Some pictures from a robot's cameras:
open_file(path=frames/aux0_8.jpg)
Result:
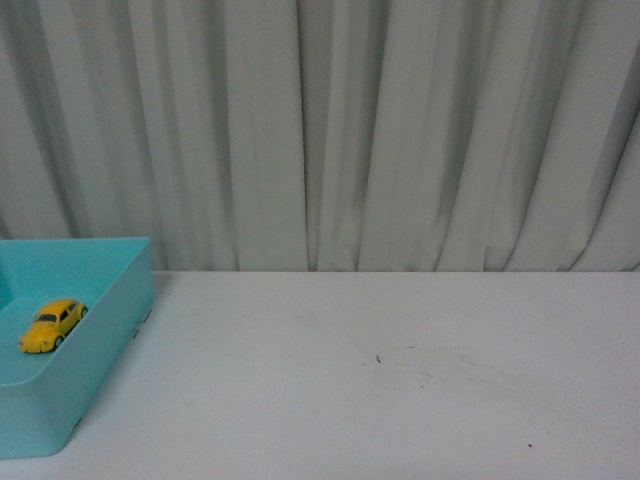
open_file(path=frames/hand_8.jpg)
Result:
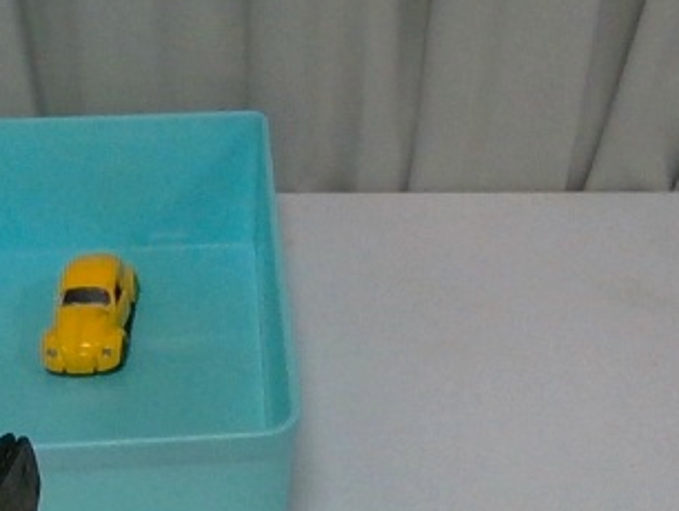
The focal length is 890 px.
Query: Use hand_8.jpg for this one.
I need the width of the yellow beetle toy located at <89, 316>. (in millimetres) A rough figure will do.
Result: roughly 42 millimetres
